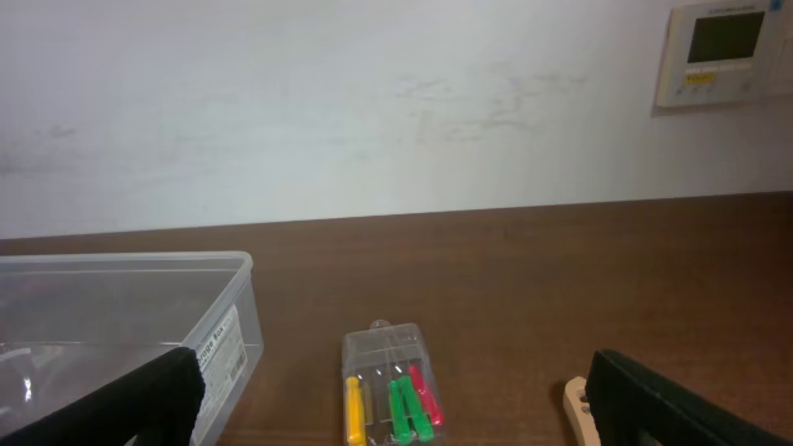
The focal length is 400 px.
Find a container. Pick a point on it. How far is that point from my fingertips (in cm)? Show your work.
Where the fingertips would meet: at (392, 369), depth ≈ 9.5 cm
Container: at (392, 397), depth ≈ 30.9 cm
Ahead = object depth - fingertip depth = 30.9 - 9.5 = 21.4 cm
Right of the fingertips ≈ 0.0 cm
Down from the fingertips ≈ 10.1 cm
Straight-line distance = sqrt(ahead^2 + right^2 + down^2) = sqrt(21.4^2 + 0.0^2 + 10.1^2) = 23.7 cm
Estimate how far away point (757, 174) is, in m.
0.576
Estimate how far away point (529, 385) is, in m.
0.316
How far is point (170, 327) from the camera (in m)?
0.347
